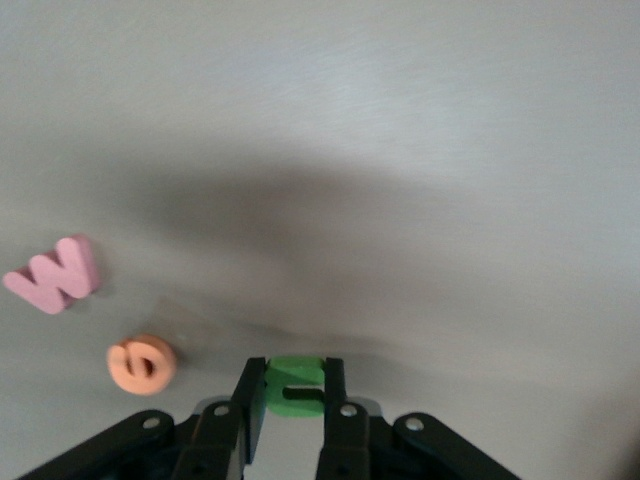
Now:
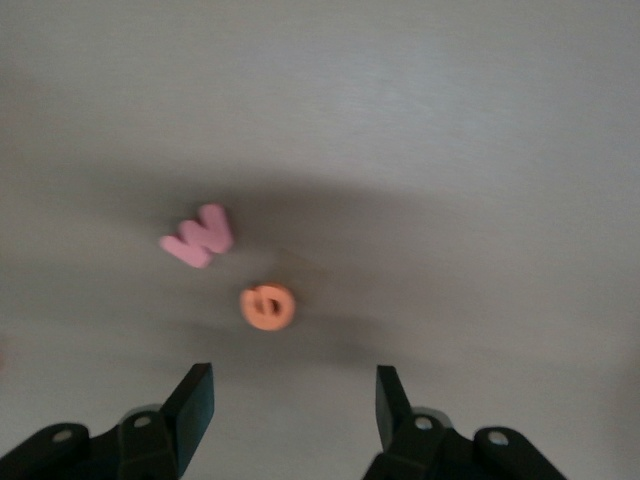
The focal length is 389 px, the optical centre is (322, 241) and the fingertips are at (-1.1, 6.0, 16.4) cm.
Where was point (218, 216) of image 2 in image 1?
[80, 253]
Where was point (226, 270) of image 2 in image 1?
[91, 317]
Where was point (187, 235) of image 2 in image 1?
[38, 274]
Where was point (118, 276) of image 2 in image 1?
out of view
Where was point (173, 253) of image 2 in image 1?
[20, 294]
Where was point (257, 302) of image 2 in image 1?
[127, 361]
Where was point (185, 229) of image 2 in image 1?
[36, 266]
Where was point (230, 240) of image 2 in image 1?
[95, 283]
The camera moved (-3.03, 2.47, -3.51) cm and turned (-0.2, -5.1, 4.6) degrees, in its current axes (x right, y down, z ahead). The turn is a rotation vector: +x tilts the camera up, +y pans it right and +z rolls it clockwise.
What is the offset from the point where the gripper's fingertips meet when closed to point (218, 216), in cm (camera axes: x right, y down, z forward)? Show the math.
Same point in image 1: (80, 253)
Lens distortion: small
With the camera's turn undone = (80, 253) rotated by (0.2, 5.1, -4.6) degrees = (127, 268)
Shift in x = 127 − 218 = -91 px
Pixels from centre = 127 − 322 = -195 px
Depth = (focal length × move right − pixels from centre × move ahead) ÷ shift = (389 × (-3.03) − (-195) × (-3.51)) ÷ (-91) = (-1178.67 − 684.45) ÷ (-91) = -1863.12 ÷ (-91) = 20.5 cm
Right of the camera = (x − centre x) × depth ÷ focal length = (218 − 322) × 20.5 ÷ 389 = -5.5 cm
Down from the camera = (y − centre y) × depth ÷ focal length = (216 − 241) × 20.5 ÷ 389 = -1.3 cm
From the fingertips = (right, down, depth) − fingertips = (-5.5, -1.3, 20.5) − (-1.1, 6.0, 16.4) = (-4.4, -7.3, 4.1) cm
Between the fingers? no
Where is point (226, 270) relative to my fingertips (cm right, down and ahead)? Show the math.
Same point in image 1: (91, 317)
Lens distortion: small
With the camera's turn undone = (91, 317) rotated by (0.2, 5.1, -4.6) degrees = (142, 328)
Shift in x = 142 − 226 = -84 px
Pixels from centre = 142 − 322 = -180 px
Depth = (focal length × move right − pixels from centre × move ahead) ÷ shift = (389 × (-3.03) − (-180) × (-3.51)) ÷ (-84) = (-1178.67 − 631.8) ÷ (-84) = -1810.47 ÷ (-84) = 21.6 cm
Right of the camera = (x − centre x) × depth ÷ focal length = (226 − 322) × 21.6 ÷ 389 = -5.3 cm
Down from the camera = (y − centre y) × depth ÷ focal length = (270 − 241) × 21.6 ÷ 389 = 1.6 cm
From the fingertips = (right, down, depth) − fingertips = (-5.3, 1.6, 21.6) − (-1.1, 6.0, 16.4) = (-4.2, -4.4, 5.2) cm
Between the fingers? no
